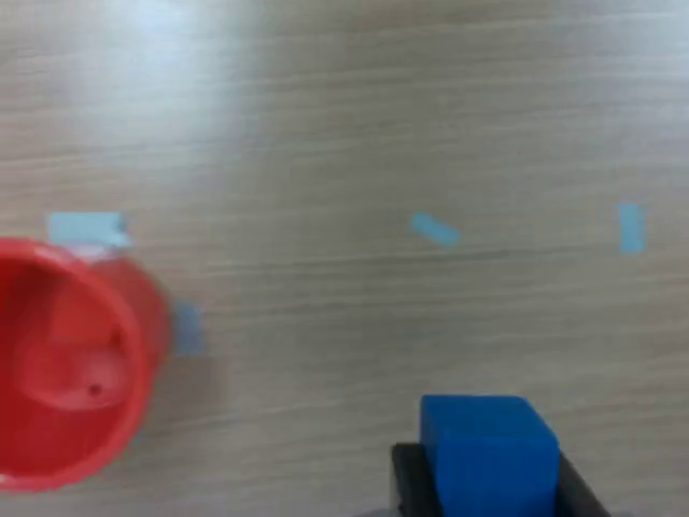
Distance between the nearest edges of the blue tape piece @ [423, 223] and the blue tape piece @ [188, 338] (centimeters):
10.8 cm
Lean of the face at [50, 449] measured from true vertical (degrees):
0 deg
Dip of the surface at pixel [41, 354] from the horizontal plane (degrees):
2 deg
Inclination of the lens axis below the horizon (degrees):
81 deg
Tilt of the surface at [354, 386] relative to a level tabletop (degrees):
0 deg
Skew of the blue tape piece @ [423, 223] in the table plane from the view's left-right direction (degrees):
29 deg
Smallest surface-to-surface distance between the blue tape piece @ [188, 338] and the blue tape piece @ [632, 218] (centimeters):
20.3 cm
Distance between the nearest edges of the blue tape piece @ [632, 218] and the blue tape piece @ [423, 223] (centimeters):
7.5 cm
